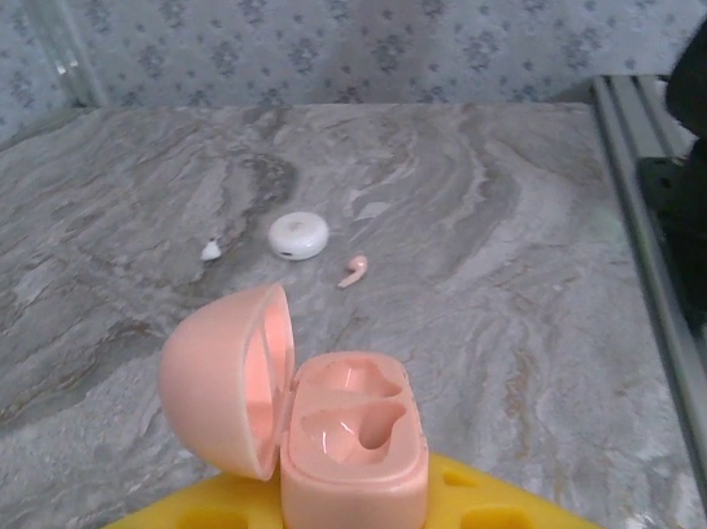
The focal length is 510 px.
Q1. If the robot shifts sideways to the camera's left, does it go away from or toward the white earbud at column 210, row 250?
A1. toward

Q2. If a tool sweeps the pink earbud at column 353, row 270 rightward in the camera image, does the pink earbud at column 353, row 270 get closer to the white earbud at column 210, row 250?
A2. no

